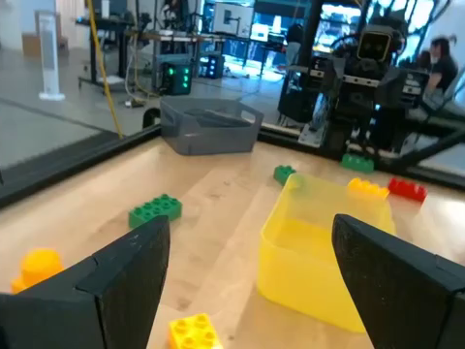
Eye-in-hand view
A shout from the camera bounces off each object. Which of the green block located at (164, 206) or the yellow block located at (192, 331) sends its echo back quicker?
the yellow block
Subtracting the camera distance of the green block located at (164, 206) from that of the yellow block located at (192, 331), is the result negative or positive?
negative
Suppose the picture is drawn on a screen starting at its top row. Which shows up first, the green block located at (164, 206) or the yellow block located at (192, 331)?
the green block
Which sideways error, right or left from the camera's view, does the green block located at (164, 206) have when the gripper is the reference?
left
